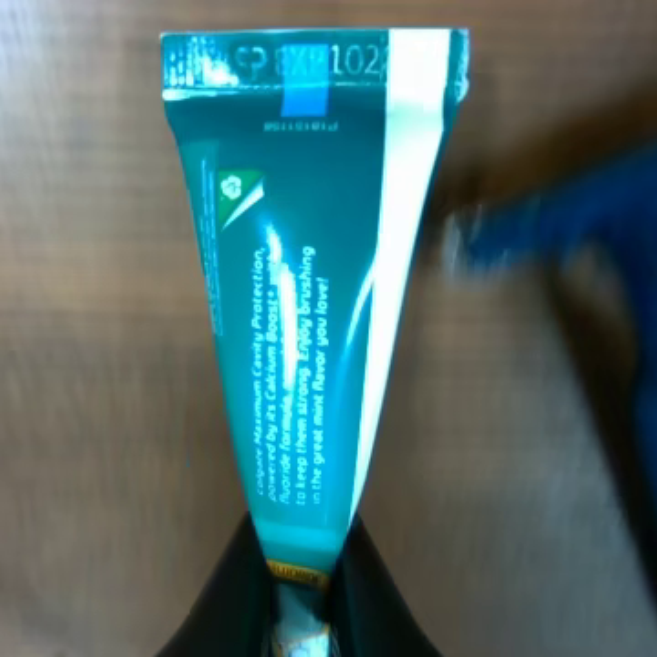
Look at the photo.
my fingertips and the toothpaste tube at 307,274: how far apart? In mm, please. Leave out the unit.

49

